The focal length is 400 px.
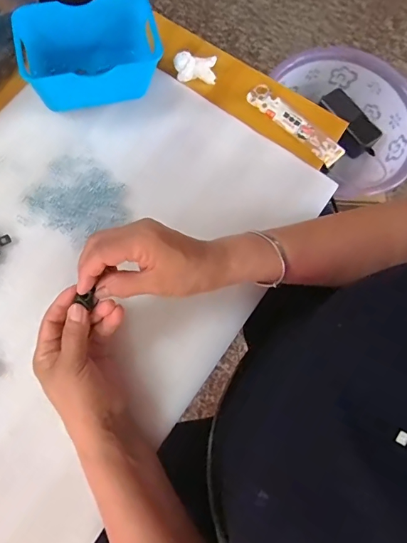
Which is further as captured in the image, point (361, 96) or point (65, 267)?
point (361, 96)

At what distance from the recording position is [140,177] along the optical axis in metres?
0.446

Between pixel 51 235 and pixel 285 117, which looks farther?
pixel 285 117

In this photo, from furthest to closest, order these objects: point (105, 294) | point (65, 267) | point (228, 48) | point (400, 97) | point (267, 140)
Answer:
point (228, 48) > point (400, 97) > point (267, 140) > point (65, 267) > point (105, 294)

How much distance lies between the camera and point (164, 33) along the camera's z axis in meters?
0.517

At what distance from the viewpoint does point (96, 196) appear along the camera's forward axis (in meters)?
0.427

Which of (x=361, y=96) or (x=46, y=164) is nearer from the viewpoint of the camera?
(x=46, y=164)

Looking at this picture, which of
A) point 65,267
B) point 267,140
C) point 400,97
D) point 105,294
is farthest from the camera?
point 400,97

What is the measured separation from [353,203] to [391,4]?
0.787 meters

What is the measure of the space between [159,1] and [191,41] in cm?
78.4

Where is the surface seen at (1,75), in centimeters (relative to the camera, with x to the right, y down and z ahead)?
(-24.1, -23.3, 43.9)

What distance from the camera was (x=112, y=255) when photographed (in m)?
0.318

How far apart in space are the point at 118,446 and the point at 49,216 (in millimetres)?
244

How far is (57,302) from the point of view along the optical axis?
0.354 meters

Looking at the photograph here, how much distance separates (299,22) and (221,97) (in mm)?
866

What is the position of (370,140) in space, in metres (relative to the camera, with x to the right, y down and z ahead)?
(0.315, -0.255, 0.811)

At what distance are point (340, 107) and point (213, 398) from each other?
65.0 centimetres

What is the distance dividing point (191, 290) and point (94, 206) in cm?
16.0

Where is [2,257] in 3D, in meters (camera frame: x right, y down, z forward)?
(-0.217, -0.015, 0.403)

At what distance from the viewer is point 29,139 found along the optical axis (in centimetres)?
43.7

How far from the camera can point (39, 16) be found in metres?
0.411

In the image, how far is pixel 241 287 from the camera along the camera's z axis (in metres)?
0.397

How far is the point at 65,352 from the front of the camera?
0.336 meters
